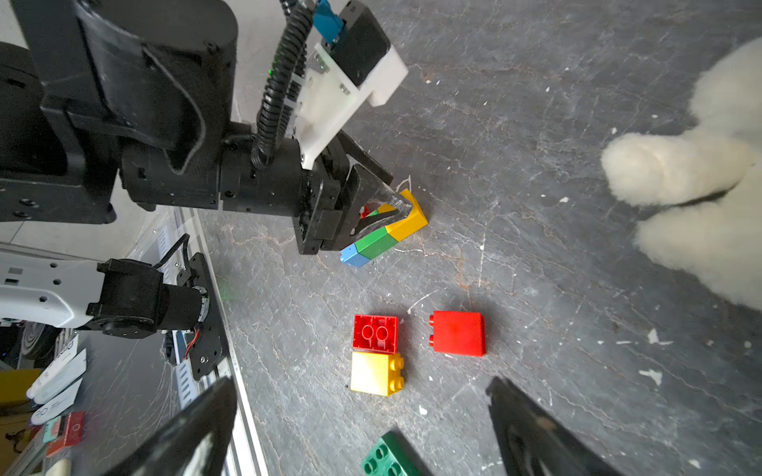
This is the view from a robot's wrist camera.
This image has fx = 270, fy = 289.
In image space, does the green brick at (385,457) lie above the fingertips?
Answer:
No.
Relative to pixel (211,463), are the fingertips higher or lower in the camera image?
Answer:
Higher.
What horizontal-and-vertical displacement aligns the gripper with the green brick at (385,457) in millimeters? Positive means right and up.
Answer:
15, -173
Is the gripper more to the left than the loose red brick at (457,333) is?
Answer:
Yes.
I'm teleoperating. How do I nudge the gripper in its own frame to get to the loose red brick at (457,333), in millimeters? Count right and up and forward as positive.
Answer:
73, -76, 102
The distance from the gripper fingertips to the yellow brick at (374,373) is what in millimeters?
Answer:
162
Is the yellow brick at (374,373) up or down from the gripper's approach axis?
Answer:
down
